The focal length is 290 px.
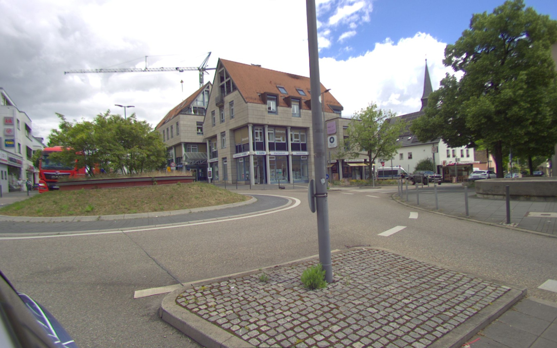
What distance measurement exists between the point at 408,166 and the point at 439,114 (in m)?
28.3

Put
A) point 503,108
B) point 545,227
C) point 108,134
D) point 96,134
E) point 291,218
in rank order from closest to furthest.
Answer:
point 545,227, point 291,218, point 96,134, point 108,134, point 503,108

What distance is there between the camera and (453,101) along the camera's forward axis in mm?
21364

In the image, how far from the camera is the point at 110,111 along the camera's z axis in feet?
51.7

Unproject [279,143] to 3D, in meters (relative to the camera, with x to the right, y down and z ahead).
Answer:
(0.73, -3.57, 36.77)

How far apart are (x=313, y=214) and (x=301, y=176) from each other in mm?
28413

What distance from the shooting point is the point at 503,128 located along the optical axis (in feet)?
58.7

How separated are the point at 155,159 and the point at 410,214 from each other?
41.2 feet

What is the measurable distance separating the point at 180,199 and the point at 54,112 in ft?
24.1

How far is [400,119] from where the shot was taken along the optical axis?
3378cm

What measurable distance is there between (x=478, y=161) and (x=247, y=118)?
3941 centimetres

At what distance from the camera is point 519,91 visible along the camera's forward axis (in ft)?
54.2

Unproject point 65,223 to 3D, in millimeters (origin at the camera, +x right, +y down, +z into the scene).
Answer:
(-6593, 1535, 9132)

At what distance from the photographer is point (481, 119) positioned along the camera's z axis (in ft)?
56.9

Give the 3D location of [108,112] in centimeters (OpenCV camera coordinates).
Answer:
(-907, -324, 1580)

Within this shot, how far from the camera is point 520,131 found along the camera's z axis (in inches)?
671

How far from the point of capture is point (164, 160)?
1702cm

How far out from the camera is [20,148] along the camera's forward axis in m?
43.6

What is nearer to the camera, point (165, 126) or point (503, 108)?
point (503, 108)

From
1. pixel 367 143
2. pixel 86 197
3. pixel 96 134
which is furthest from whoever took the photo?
pixel 367 143

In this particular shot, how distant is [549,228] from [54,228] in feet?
43.1

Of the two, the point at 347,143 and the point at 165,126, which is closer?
the point at 347,143

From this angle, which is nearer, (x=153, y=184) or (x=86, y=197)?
(x=86, y=197)
